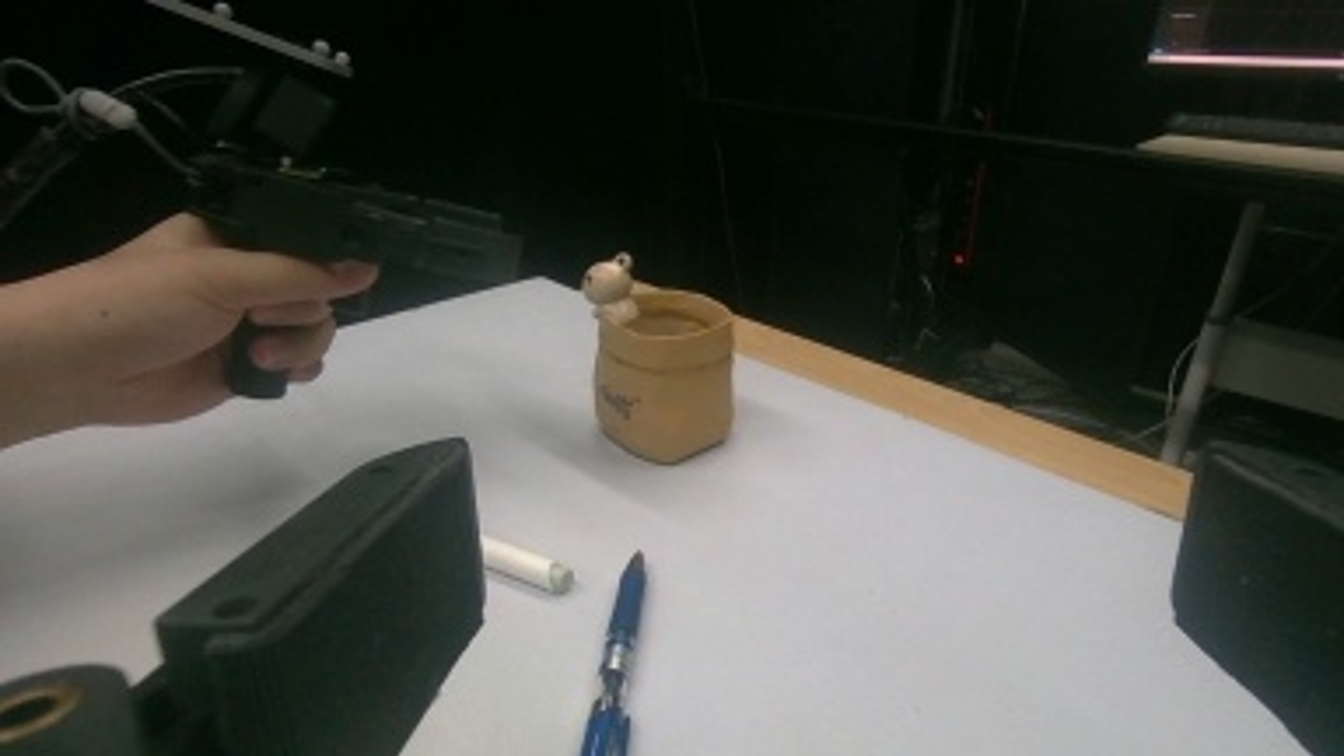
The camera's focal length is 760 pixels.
| the cup distance from lens | 0.403 meters |
| Distance (the pen at (603,698), the cup at (659,376)) | 0.180 meters |
| breadth of the cup | 0.075 meters |
